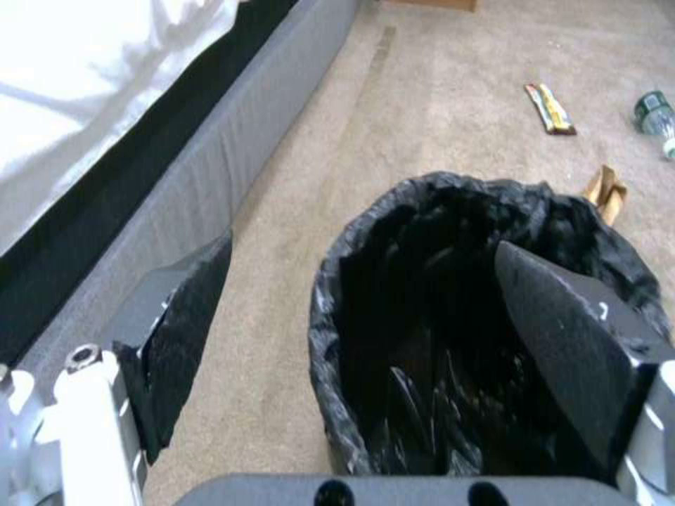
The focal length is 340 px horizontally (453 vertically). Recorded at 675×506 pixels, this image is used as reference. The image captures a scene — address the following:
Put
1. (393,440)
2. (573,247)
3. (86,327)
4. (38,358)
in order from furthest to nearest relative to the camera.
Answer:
(393,440)
(86,327)
(38,358)
(573,247)

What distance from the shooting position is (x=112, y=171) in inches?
15.96

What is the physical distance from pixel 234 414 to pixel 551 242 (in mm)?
438

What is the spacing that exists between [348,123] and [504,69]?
55.9 centimetres

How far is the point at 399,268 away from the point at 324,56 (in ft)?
2.697

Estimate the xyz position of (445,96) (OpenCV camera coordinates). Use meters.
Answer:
(0.314, -0.338, 0.995)

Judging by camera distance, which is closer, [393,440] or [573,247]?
[573,247]

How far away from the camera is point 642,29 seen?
49.12 inches

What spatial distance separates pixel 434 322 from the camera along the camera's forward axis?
1.381 feet

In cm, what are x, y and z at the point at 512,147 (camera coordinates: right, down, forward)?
(44.2, -19.6, 86.1)

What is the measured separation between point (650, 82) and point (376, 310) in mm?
1197

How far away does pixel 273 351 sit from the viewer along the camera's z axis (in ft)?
1.832

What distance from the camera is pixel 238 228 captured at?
2.324 ft

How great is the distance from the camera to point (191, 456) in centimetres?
47.1

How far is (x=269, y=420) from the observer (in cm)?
49.8

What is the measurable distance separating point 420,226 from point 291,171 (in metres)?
0.519

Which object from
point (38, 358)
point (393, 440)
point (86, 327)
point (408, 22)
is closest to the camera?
point (38, 358)

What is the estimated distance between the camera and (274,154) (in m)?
0.847

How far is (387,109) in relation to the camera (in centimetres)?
95.8

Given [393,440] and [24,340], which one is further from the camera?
[393,440]

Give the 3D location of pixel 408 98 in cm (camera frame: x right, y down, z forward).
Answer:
(20.4, -33.2, 99.1)

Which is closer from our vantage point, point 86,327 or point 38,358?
point 38,358

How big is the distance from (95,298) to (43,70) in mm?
200
